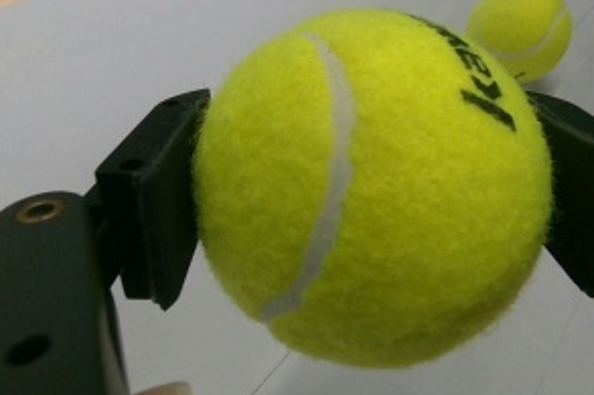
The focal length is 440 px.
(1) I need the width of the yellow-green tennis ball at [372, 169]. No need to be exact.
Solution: 0.07 metres
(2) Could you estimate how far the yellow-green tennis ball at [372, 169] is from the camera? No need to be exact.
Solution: 0.07 metres
